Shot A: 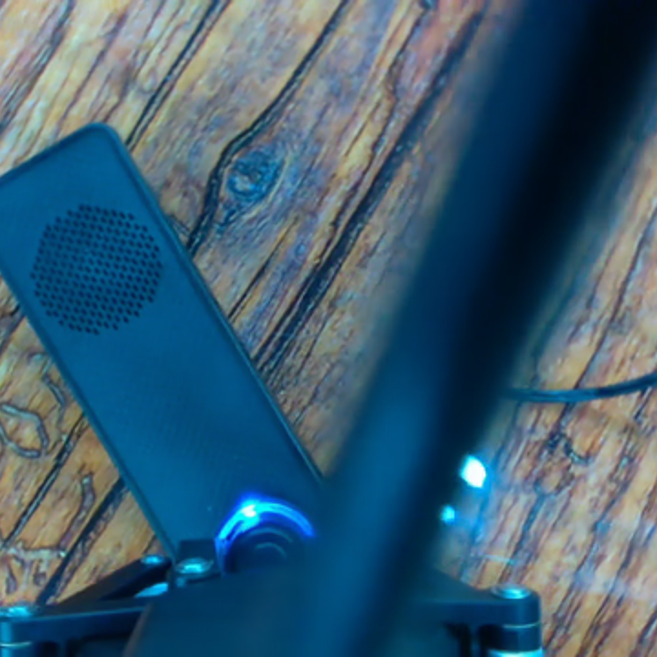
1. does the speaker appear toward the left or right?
left
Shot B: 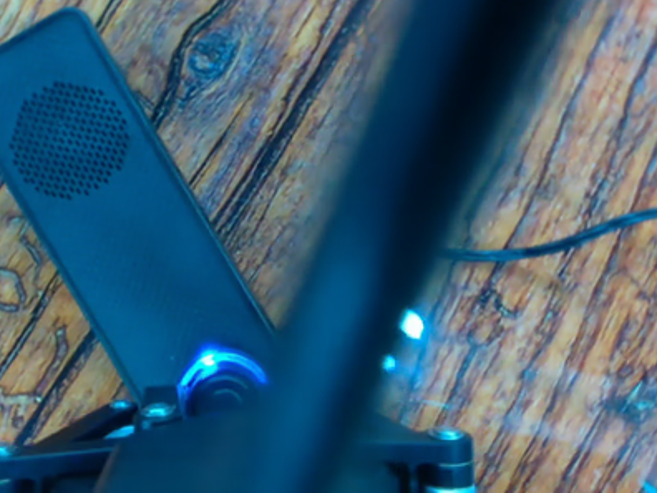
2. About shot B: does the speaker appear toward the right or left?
left
